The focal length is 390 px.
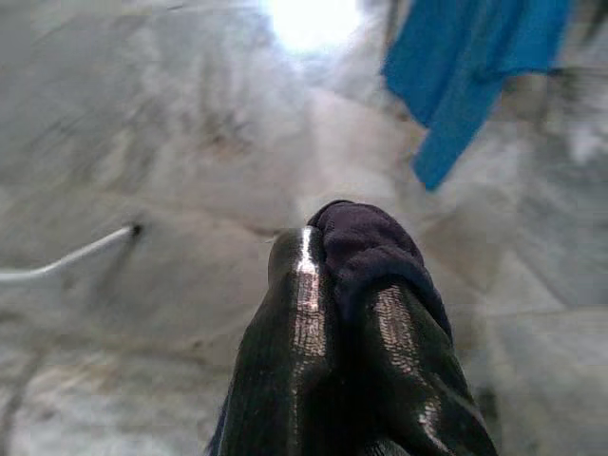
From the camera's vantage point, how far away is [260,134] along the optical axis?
989mm

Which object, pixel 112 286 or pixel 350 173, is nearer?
pixel 112 286

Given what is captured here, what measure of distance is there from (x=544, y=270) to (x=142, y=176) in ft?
3.07

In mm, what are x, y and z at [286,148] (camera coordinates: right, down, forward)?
(-51, -195, 965)

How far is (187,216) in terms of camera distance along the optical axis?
34.02 inches

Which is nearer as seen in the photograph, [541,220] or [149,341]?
[149,341]

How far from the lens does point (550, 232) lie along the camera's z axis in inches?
34.31

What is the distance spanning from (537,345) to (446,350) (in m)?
0.87

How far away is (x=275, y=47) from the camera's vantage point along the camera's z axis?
3.917 feet

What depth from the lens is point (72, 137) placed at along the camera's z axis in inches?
38.20

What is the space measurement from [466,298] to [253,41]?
0.98 m

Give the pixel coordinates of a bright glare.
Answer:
(309,19)

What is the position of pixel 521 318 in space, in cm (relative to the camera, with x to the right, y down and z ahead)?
(44.2, 19.0, 79.0)

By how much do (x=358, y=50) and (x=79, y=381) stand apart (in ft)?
3.69

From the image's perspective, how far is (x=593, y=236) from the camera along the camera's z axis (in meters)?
0.87

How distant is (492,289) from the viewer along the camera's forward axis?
2.662 ft

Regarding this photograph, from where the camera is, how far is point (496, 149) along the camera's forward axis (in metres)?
0.98

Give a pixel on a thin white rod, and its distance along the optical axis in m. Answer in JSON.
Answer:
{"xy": [87, 249], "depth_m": 0.753}

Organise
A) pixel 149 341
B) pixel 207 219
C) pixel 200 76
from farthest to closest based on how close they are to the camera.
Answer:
pixel 200 76
pixel 207 219
pixel 149 341

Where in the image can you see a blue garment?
(465, 77)
